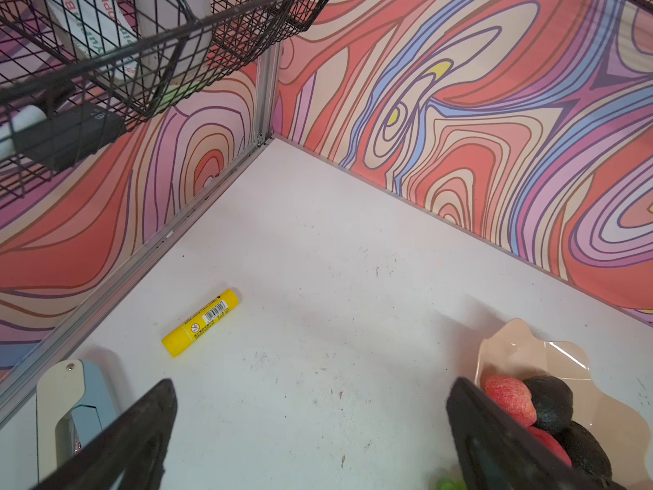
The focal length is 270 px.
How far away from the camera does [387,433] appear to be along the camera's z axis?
0.349 metres

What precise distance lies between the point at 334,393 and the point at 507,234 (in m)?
0.523

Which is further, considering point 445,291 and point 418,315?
point 445,291

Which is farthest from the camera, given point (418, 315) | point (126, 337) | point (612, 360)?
point (612, 360)

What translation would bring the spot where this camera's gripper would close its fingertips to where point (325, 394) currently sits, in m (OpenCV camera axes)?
(0.005, 0.128, 0.257)

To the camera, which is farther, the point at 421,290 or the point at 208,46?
the point at 421,290

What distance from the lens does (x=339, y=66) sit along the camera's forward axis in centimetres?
53.0

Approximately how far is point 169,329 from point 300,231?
0.817ft

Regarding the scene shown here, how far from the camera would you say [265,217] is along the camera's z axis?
19.04 inches

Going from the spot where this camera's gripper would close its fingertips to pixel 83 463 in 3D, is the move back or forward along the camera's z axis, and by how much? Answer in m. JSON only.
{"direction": "back", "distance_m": 0.034}

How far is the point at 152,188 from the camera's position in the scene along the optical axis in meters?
0.404

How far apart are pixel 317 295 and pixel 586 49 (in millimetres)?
522

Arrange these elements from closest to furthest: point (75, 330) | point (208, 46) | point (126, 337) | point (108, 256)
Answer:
point (208, 46), point (126, 337), point (75, 330), point (108, 256)

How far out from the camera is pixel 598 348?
21.23 inches

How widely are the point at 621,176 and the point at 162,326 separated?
769 millimetres

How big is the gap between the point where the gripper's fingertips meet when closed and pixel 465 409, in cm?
4.9

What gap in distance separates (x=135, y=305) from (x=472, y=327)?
516mm

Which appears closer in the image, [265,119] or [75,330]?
[75,330]

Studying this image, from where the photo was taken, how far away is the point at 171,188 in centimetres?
44.6

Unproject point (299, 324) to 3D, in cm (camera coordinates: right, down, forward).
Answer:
(-3.9, 10.6, 39.2)

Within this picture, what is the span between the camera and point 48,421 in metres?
0.230

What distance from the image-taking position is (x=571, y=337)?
21.08 inches

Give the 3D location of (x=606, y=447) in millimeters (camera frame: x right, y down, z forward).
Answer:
(370, 251, 390)

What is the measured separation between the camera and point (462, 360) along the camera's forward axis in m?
0.438

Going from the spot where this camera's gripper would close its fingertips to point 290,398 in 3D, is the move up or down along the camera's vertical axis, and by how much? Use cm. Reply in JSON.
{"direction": "down", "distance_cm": 12.7}

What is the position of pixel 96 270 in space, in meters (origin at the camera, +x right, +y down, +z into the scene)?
(-0.326, 0.034, 0.367)

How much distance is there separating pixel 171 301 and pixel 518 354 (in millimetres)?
512
